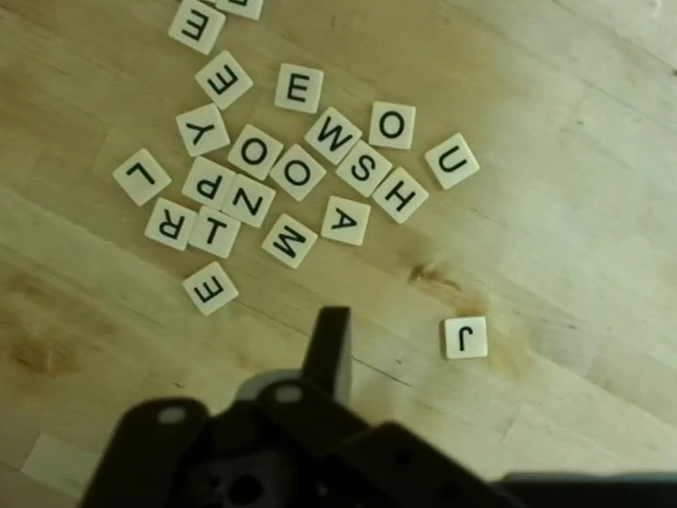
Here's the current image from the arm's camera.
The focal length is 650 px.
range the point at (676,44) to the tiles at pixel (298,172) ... 17.4 cm
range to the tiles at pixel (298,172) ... 28.8 cm
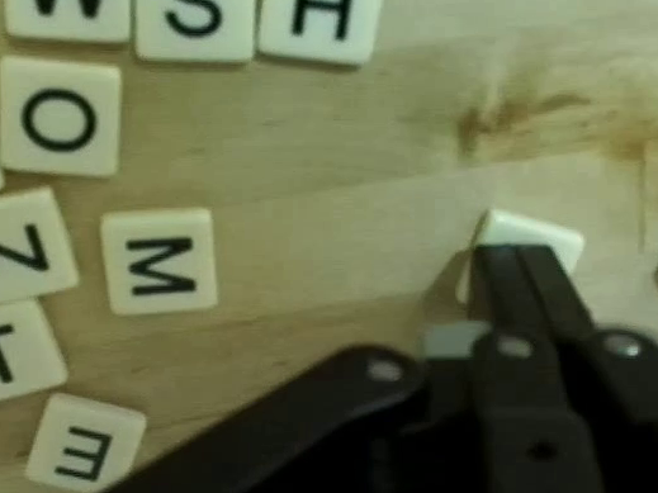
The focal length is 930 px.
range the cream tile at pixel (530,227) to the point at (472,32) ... 3.9 cm
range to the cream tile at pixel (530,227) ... 17.1 cm
